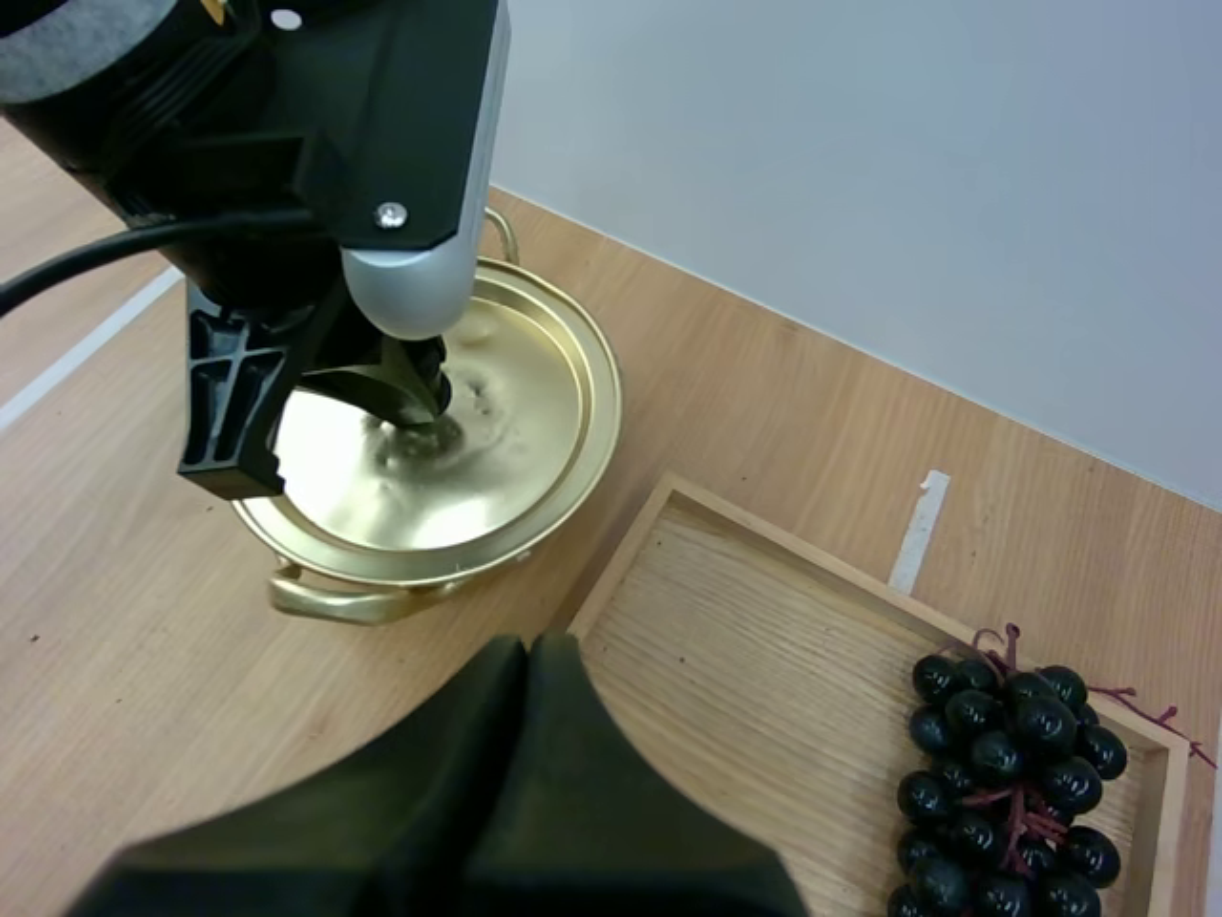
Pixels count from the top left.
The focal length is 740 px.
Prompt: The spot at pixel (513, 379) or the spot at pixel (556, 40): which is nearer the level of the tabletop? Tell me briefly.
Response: The spot at pixel (513, 379) is lower.

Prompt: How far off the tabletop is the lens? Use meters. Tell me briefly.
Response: The camera is at 0.343 m.

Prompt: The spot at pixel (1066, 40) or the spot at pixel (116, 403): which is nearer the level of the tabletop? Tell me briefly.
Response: It's the spot at pixel (116, 403).

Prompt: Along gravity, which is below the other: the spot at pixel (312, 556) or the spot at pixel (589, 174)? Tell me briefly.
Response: The spot at pixel (589, 174) is lower.

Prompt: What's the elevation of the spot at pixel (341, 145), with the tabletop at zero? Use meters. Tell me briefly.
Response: It's 0.237 m up.

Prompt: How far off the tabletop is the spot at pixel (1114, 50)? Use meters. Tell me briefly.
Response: It's 0.198 m up.

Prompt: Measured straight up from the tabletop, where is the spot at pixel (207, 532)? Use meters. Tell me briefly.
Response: It's 0.000 m up.

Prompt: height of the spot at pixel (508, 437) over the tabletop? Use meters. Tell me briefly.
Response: It's 0.073 m up.

